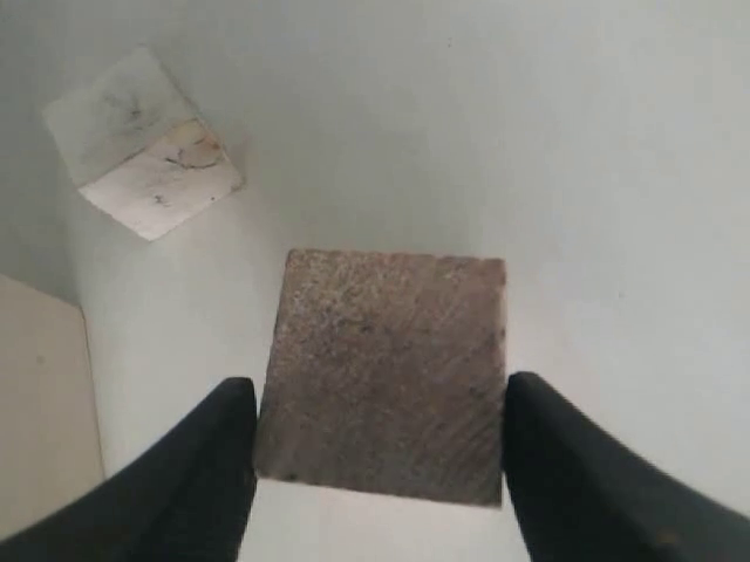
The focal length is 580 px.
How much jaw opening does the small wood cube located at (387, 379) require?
0.045 m
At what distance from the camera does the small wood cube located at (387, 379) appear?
0.108 m
